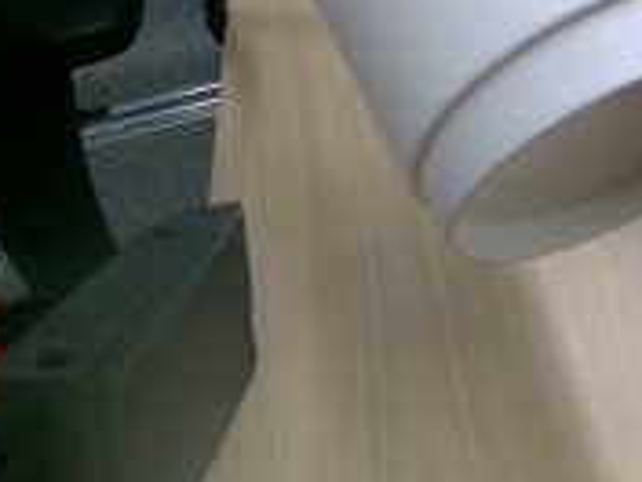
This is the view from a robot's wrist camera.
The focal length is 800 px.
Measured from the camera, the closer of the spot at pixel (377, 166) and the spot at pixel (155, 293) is the spot at pixel (155, 293).
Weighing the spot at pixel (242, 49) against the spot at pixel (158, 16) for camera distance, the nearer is the spot at pixel (242, 49).
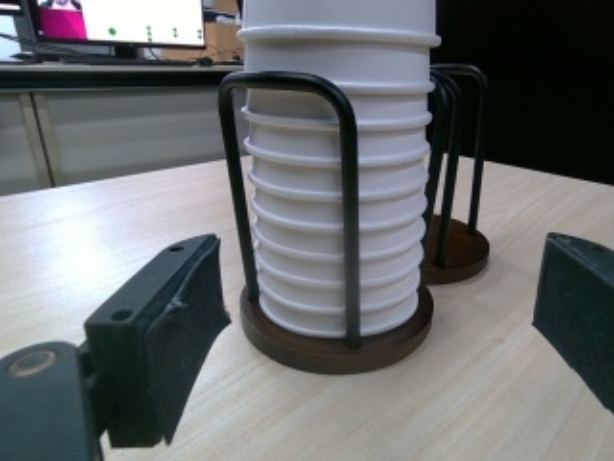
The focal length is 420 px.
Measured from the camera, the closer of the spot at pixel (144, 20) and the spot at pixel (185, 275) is the spot at pixel (185, 275).
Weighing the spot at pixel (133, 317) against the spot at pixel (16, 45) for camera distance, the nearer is the spot at pixel (133, 317).
